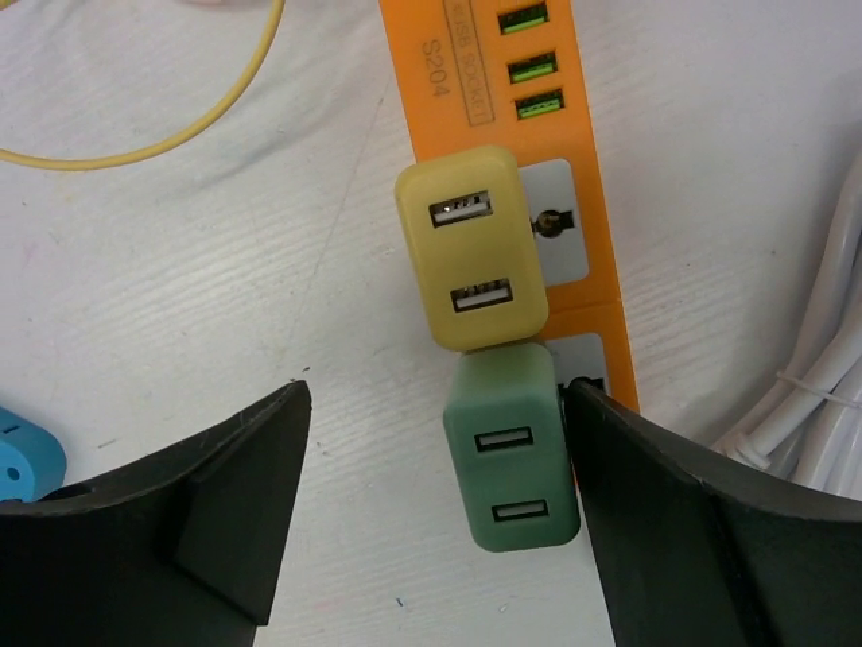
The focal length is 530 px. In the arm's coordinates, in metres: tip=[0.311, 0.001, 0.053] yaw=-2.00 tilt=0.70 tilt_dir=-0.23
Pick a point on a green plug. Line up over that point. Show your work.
Green plug: pixel (512, 452)
Spot straight below the gripper: (458, 358)
Error right in the image ~ 0.023 m
Error up in the image ~ 0.001 m
Image right, in the arm's axes = (cos(yaw), sin(yaw)) = (cos(-2.00), sin(-2.00)) = (-0.416, -0.909)
Image up, in the arm's axes = (-sin(yaw), cos(yaw)) = (0.909, -0.416)
Move = error right * image right + error up * image up = 0.023 * (-0.416, -0.909) + 0.001 * (0.909, -0.416) = (-0.009, -0.021) m
New position = tip + move = (0.311, 0.001) + (-0.009, -0.021) = (0.302, -0.020) m
Length of the move = sqrt((-0.009)**2 + (-0.021)**2) = 0.023 m
Already lined up (within 0.02 m)? 0.023 >= 0.02, so no
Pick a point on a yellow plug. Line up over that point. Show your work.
Yellow plug: pixel (472, 250)
Spot straight below the gripper: (458, 358)
Error right in the image ~ 0.014 m
Error up in the image ~ 0.042 m
Image right, in the arm's axes = (cos(yaw), sin(yaw)) = (cos(-2.00), sin(-2.00)) = (-0.416, -0.909)
Image up, in the arm's axes = (-sin(yaw), cos(yaw)) = (0.909, -0.416)
Move = error right * image right + error up * image up = 0.014 * (-0.416, -0.909) + 0.042 * (0.909, -0.416) = (0.032, -0.030) m
New position = tip + move = (0.311, 0.001) + (0.032, -0.030) = (0.343, -0.029) m
Length of the move = sqrt(0.032**2 + (-0.030)**2) = 0.044 m
Already lined up (within 0.02 m)? 0.044 >= 0.02, so no
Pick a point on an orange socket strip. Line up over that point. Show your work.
Orange socket strip: pixel (499, 68)
Spot straight below the gripper: (458, 358)
Error right in the image ~ 0.016 m
Error up in the image ~ 0.083 m
Image right, in the arm's axes = (cos(yaw), sin(yaw)) = (cos(-2.00), sin(-2.00)) = (-0.416, -0.909)
Image up, in the arm's axes = (-sin(yaw), cos(yaw)) = (0.909, -0.416)
Move = error right * image right + error up * image up = 0.016 * (-0.416, -0.909) + 0.083 * (0.909, -0.416) = (0.069, -0.049) m
New position = tip + move = (0.311, 0.001) + (0.069, -0.049) = (0.380, -0.048) m
Length of the move = sqrt(0.069**2 + (-0.049)**2) = 0.085 m
Already lined up (within 0.02 m)? 0.085 >= 0.02, so no
